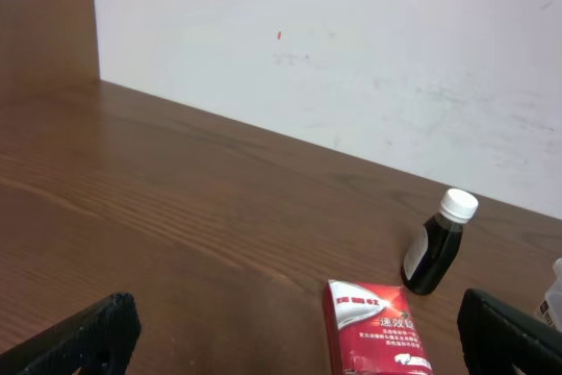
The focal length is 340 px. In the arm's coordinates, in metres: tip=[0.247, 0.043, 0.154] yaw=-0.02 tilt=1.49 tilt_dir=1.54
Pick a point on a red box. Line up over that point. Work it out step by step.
Red box: pixel (378, 328)
Spot straight below the gripper: below the picture
Error right in the picture ≈ 0.099 m
Error up in the picture ≈ 0.103 m
Picture right, in the arm's axes = (cos(yaw), sin(yaw)) = (cos(-0.02), sin(-0.02)) = (1.000, -0.020)
Picture up, in the arm's axes = (-sin(yaw), cos(yaw)) = (0.020, 1.000)
Move = error right × picture right + error up × picture up = 0.099 × (1.000, -0.020) + 0.103 × (0.020, 1.000) = (0.101, 0.101) m
Target = tip + move = (0.247, 0.043) + (0.101, 0.101) = (0.348, 0.144) m
Length of the move = √(0.101² + 0.101²) = 0.143 m
Lined up to begin with (within 0.02 m)? 0.143 ≥ 0.02, so no
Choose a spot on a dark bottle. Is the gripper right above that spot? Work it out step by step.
Dark bottle: pixel (436, 250)
Spot straight below the gripper: below the picture
Error right in the picture ≈ 0.170 m
Error up in the picture ≈ 0.187 m
Picture right, in the arm's axes = (cos(yaw), sin(yaw)) = (cos(-0.02), sin(-0.02)) = (1.000, -0.020)
Picture up, in the arm's axes = (-sin(yaw), cos(yaw)) = (0.020, 1.000)
Move = error right × picture right + error up × picture up = 0.170 × (1.000, -0.020) + 0.187 × (0.020, 1.000) = (0.174, 0.184) m
Target = tip + move = (0.247, 0.043) + (0.174, 0.184) = (0.421, 0.227) m
Length of the move = √(0.174² + 0.184²) = 0.253 m
Lined up (within 0.02 m)? 0.253 ≥ 0.02, so no
